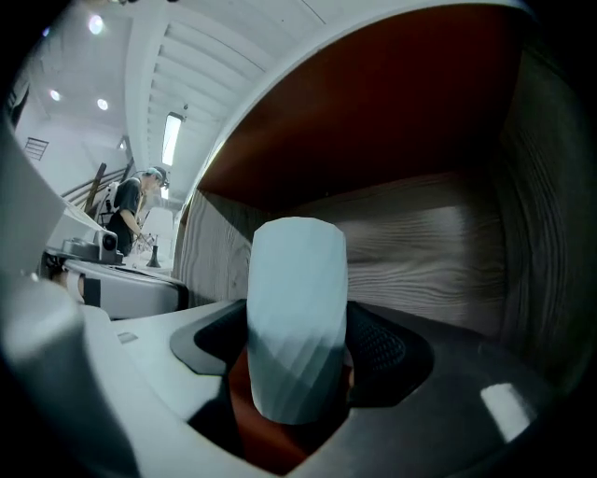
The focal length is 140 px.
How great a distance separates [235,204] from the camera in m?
0.201

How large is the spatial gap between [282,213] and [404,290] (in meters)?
0.200

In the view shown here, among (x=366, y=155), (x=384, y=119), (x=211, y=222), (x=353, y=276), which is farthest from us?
(x=211, y=222)

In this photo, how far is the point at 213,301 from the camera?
0.163 meters

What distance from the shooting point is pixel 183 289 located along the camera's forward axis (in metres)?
0.085

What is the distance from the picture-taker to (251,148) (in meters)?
0.101

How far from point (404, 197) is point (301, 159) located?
0.104 metres

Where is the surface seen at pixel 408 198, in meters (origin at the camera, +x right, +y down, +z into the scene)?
(0.105, -0.036, 0.113)

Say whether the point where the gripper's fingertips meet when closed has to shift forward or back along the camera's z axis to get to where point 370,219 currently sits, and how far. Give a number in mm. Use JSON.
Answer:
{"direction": "forward", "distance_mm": 30}

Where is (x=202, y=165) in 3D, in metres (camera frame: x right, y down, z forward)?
(-1.359, -0.991, 1.648)

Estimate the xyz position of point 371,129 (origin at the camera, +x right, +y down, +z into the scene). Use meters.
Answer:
(0.048, -0.071, 0.075)

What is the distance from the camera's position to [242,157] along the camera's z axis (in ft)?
0.364

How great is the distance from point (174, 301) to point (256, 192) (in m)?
0.148

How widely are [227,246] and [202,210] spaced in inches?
2.36

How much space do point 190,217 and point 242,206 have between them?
78 mm

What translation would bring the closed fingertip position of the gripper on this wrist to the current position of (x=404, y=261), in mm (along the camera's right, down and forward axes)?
(102, -30, 2)

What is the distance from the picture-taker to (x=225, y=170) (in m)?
0.129

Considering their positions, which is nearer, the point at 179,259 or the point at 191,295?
the point at 191,295

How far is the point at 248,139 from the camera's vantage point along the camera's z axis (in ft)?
0.299

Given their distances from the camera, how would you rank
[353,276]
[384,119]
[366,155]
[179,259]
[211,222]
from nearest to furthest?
[384,119]
[366,155]
[353,276]
[211,222]
[179,259]

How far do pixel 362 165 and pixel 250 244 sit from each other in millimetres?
186

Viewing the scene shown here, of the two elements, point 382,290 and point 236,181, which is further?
point 236,181

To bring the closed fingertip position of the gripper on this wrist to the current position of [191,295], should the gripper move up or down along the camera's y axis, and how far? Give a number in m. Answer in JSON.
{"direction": "down", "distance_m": 0.022}

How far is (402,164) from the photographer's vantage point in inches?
3.95

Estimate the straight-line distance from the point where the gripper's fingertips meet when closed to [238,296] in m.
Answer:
0.124

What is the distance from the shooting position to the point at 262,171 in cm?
13.2

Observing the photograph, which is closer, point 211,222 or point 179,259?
point 211,222
